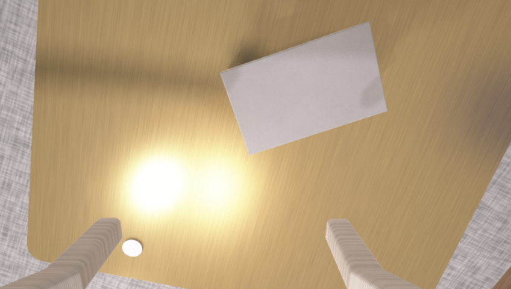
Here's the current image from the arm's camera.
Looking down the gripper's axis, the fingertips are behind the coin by 0.136 m.
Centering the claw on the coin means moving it 0.102 m to the left and 0.106 m down.
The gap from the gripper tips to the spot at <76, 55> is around 0.200 m.
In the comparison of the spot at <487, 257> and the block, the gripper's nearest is the block.
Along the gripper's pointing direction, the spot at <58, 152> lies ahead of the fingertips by 0.138 m.
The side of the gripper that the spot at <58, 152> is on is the left.
